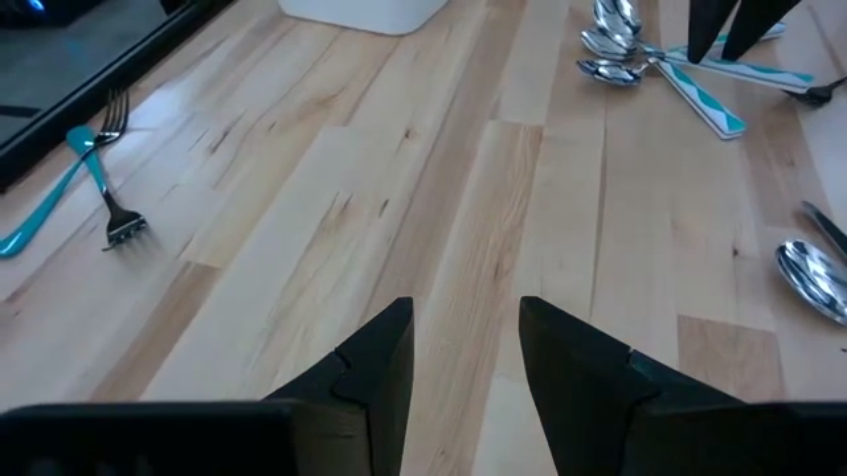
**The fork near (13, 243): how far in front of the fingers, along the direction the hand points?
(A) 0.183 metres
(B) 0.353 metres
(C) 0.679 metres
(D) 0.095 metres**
A

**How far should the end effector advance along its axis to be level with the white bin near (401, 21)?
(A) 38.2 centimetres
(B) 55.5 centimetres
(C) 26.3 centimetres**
A

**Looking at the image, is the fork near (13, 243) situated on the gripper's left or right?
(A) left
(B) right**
A

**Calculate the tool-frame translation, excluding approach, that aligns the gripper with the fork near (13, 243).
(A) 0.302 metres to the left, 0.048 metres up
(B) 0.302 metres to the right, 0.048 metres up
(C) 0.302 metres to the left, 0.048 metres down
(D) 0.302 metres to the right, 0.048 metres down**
C

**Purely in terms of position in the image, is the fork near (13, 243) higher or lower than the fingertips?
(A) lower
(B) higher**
B

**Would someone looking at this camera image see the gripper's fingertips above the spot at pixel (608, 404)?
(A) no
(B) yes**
B

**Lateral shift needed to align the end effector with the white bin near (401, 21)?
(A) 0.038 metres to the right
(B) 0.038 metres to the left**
B

